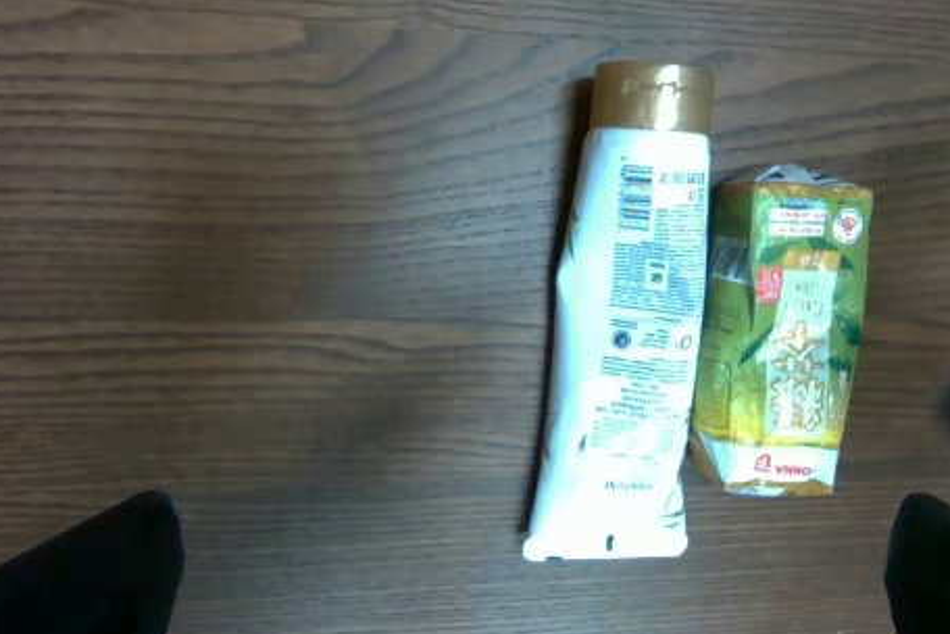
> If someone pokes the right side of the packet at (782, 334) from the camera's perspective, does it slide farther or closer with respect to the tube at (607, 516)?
Closer.
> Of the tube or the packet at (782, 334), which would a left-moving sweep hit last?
The tube.
